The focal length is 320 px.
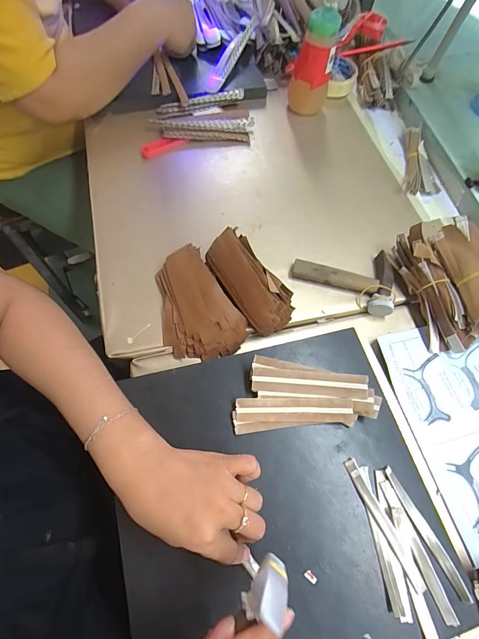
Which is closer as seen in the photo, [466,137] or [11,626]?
[11,626]

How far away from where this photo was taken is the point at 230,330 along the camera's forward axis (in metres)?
0.38

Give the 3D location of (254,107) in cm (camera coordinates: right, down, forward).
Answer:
(2.5, -36.5, 58.0)

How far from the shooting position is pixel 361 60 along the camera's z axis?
0.62 m

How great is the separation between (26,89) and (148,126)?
0.17 meters

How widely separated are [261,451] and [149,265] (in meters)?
0.28

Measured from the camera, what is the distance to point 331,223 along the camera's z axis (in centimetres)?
48.4

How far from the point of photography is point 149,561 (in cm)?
28.3

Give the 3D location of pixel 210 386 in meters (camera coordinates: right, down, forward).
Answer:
(-0.032, 0.075, 0.351)

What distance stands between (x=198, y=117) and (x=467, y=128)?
49.1cm

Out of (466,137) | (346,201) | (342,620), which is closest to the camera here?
(342,620)

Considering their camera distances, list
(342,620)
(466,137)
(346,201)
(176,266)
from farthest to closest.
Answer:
(466,137)
(346,201)
(176,266)
(342,620)

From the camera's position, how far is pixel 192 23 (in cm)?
51.3

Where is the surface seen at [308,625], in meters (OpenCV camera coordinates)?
(0.060, 0.268, 0.271)

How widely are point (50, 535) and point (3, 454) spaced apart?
0.328 feet

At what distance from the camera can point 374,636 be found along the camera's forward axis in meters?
0.27

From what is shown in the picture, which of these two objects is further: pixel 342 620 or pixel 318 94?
pixel 318 94

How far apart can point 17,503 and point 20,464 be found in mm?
40

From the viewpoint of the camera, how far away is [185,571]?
0.28m

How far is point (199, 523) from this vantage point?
0.773 ft

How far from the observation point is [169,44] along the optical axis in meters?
0.54

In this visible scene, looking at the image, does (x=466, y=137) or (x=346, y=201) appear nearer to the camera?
(x=346, y=201)

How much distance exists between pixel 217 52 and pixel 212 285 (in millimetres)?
479
